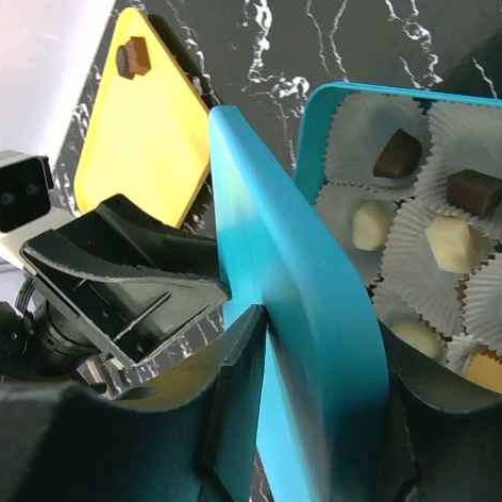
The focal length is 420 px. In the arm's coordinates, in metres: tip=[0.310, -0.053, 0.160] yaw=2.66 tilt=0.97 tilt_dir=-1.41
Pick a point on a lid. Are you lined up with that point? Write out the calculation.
Lid: at (325, 380)
Going straight down, the gripper lands at: (452, 267)
Gap right in the image ≈ 0.045 m, ignoring height (the point only appears left of the landing spot because of the viewpoint)
Gap up in the image ≈ 0.004 m
Image right, in the arm's axes = (cos(yaw), sin(yaw)) = (cos(2.66), sin(2.66)) = (-0.886, 0.463)
Image up, in the arm's axes = (-sin(yaw), cos(yaw)) = (-0.463, -0.886)
Move = gap right · image right + gap up · image up = 0.045 · (-0.886, 0.463) + 0.004 · (-0.463, -0.886) = (-0.042, 0.017) m
Target = tip + move = (0.310, -0.053) + (-0.042, 0.017) = (0.268, -0.036) m
Length of the move = √((-0.042)² + 0.017²) = 0.045 m
Lined up (within 0.02 m)? 0.045 ≥ 0.02, so no
